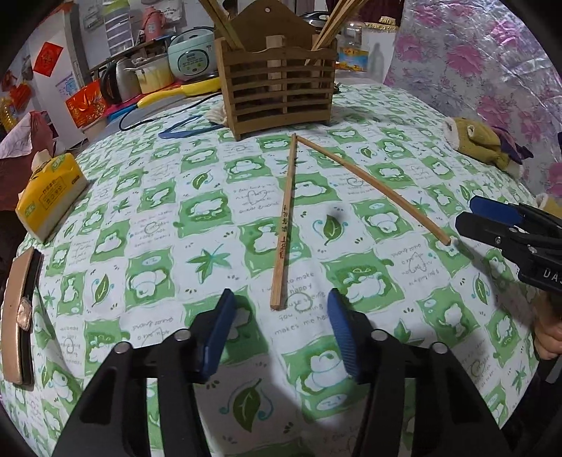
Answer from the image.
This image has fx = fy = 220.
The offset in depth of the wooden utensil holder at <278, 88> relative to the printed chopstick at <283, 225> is six centimetres.
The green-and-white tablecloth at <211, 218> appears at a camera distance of sixteen centimetres.
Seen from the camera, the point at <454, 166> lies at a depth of twenty-two centimetres.
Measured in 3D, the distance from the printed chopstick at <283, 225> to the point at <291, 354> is nine centimetres.
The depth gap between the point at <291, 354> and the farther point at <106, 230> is six centimetres.
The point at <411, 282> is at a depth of thirteen centimetres.
